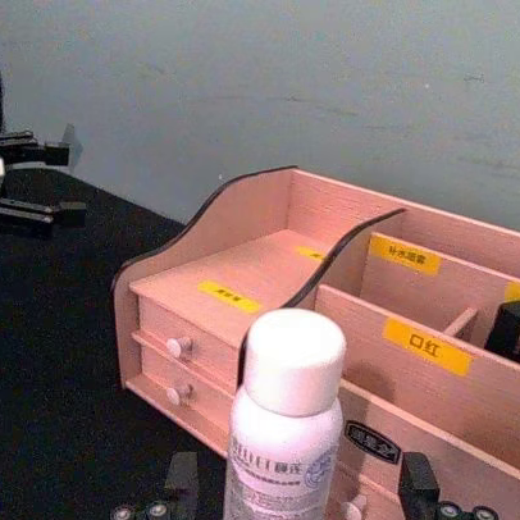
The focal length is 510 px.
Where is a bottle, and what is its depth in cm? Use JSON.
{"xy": [286, 415], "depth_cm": 18.0}
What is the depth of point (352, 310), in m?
0.301
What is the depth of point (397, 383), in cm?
29.8
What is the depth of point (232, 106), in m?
0.570
